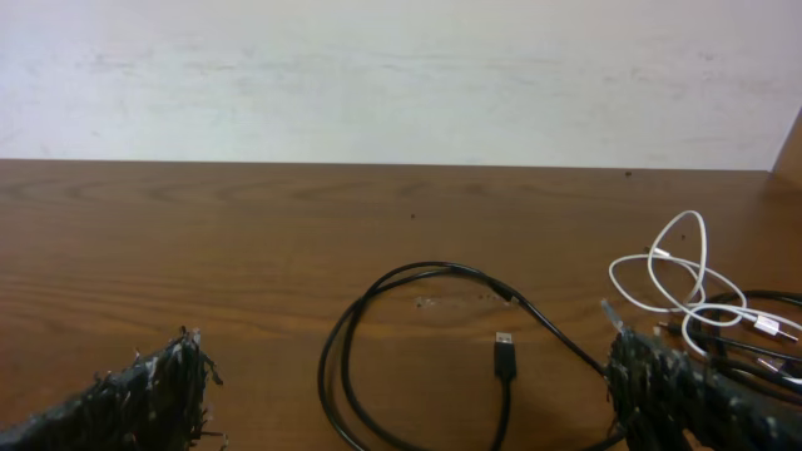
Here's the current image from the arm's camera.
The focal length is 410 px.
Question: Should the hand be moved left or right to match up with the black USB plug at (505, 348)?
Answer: Right.

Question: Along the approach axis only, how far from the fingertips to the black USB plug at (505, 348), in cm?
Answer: Around 17.0 cm.

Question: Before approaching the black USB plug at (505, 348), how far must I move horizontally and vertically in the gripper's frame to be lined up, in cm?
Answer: Right: 8.1 cm, down: 14.3 cm.

